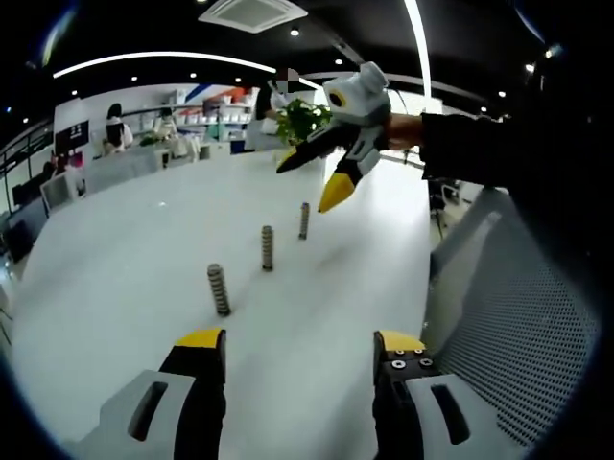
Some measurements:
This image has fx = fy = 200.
### which of the spot at pixel (173, 150) and the spot at pixel (314, 307) does the camera see from farther away
spot at pixel (173, 150)

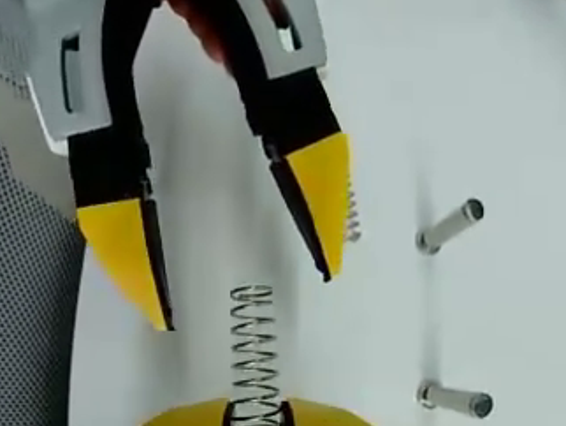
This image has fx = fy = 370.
### which of the spot at pixel (406, 129) and the spot at pixel (50, 13) does the camera see from farther away
spot at pixel (406, 129)

